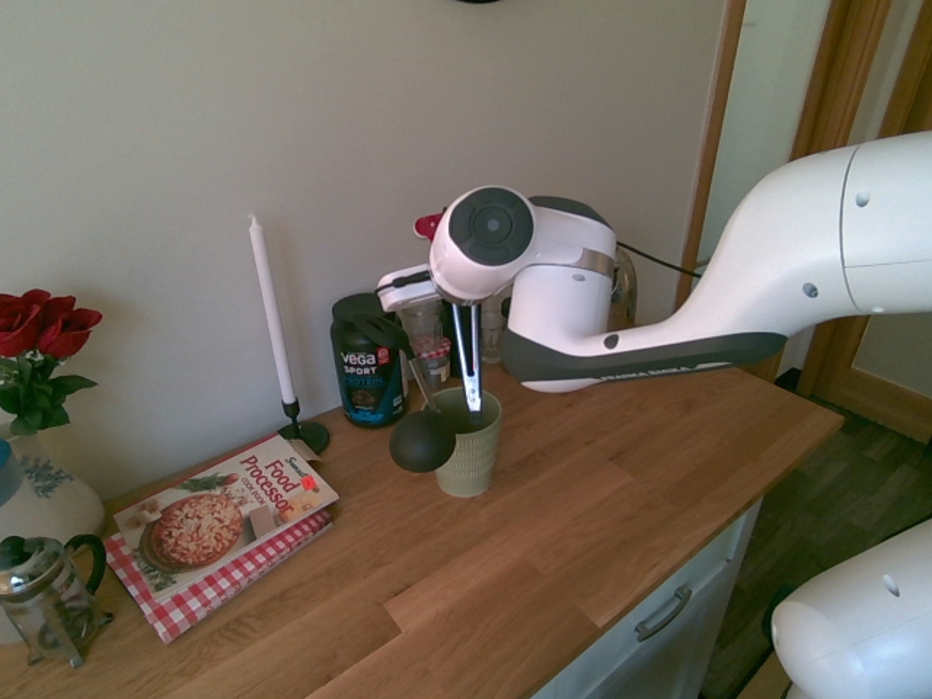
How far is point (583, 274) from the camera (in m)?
0.530
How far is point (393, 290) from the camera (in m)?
0.652
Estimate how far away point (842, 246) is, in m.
0.360
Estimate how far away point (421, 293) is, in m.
0.655
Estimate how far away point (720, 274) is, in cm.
42.2
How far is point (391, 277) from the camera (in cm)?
65.3
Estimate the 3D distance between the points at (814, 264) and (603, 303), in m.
0.195
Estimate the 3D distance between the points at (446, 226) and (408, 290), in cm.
16.2
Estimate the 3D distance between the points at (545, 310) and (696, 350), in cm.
14.2
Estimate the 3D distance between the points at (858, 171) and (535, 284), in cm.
25.9
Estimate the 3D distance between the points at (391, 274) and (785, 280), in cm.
40.3
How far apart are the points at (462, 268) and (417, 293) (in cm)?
16.5
